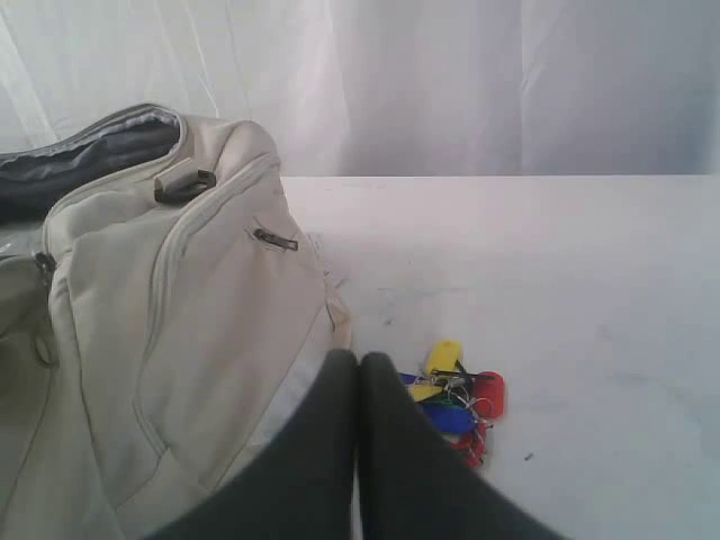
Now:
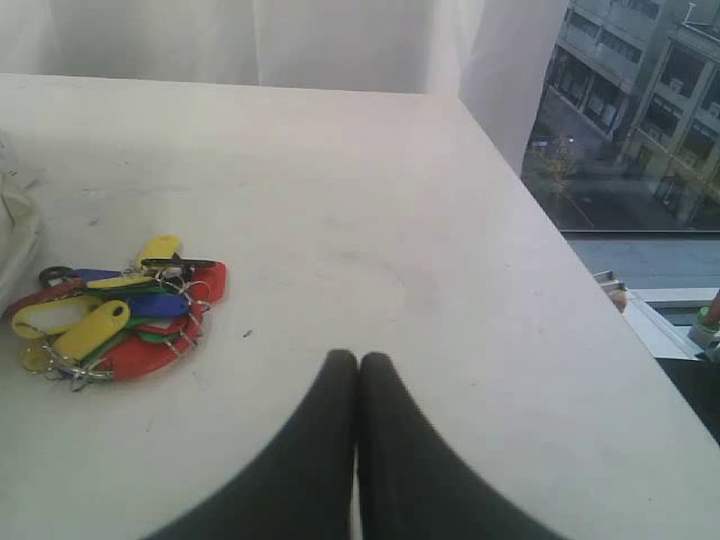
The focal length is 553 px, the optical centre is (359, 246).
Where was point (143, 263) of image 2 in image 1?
[433, 373]
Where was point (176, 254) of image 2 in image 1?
[458, 362]
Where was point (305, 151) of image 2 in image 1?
[575, 249]
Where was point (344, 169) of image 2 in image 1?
[620, 271]
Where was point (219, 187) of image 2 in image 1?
[492, 289]
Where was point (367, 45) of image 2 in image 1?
[643, 126]
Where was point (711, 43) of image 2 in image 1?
out of view
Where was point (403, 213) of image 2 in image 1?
[693, 329]
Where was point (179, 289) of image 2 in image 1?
[465, 403]
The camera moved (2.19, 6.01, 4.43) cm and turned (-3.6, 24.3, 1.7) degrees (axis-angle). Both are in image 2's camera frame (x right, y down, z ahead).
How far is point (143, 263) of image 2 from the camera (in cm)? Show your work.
Same point in image 1: (433, 373)
Lens distortion: small
Without the rotation = (433, 373) rotated by (3.6, -24.3, -1.7) degrees = (197, 341)
Shift in y = 341 − 263 = 78 px
Pixels from centre = 341 − 246 = 95 px
Depth = (focal length × move down − pixels from centre × move ahead) ÷ shift = (553 × 6.01 − 95 × 4.43) ÷ 78 = (3323.53 − 420.85) ÷ 78 = 2902.68 ÷ 78 = 37.2 cm
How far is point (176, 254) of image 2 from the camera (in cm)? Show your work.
Same point in image 1: (458, 362)
Lens distortion: small
Without the rotation = (458, 362) rotated by (3.6, -24.3, -1.7) degrees = (223, 328)
Shift in y = 328 − 254 = 74 px
Pixels from centre = 328 − 246 = 82 px
Depth = (focal length × move down − pixels from centre × move ahead) ÷ shift = (553 × 6.01 − 82 × 4.43) ÷ 74 = (3323.53 − 363.26) ÷ 74 = 2960.27 ÷ 74 = 40.0 cm
